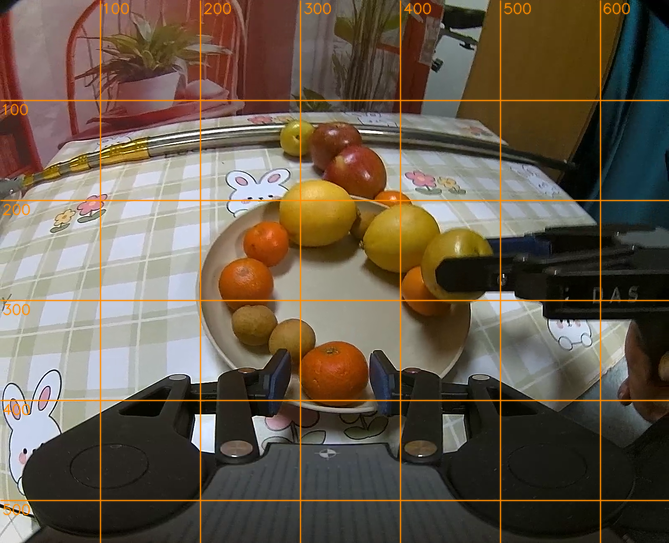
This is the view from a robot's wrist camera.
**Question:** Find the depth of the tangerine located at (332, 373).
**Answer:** Approximately 15.2 centimetres

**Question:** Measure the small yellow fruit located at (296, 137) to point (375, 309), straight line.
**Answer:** Approximately 24.4 centimetres

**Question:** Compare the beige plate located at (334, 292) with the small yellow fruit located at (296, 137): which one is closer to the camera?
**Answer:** The beige plate

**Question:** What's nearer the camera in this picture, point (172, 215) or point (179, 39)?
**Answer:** Point (172, 215)

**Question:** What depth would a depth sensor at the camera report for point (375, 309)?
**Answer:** Approximately 23.3 centimetres

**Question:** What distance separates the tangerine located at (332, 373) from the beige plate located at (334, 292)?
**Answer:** Approximately 9.5 centimetres

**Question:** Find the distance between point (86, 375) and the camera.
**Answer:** Approximately 16.8 centimetres

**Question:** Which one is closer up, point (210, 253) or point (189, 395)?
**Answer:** Point (189, 395)

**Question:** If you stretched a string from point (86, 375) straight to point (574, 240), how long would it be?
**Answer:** Approximately 34.2 centimetres

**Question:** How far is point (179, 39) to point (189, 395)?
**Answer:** Approximately 70.4 centimetres

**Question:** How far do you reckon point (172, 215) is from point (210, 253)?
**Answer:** Approximately 10.7 centimetres

